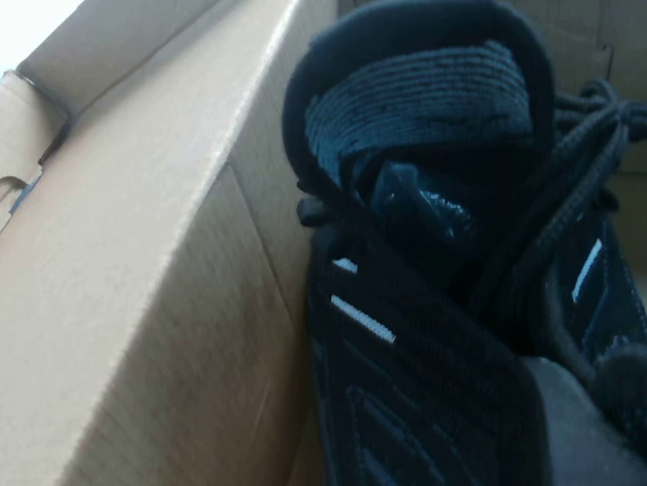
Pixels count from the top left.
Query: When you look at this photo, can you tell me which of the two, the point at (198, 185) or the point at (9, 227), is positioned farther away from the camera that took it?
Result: point at (9, 227)
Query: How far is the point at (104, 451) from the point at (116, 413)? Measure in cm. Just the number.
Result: 0.8
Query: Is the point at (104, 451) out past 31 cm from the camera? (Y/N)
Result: N
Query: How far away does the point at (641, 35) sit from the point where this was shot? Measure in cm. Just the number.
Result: 26.4
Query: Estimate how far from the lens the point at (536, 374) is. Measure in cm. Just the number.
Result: 10.2
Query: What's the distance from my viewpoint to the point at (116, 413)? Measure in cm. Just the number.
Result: 14.4
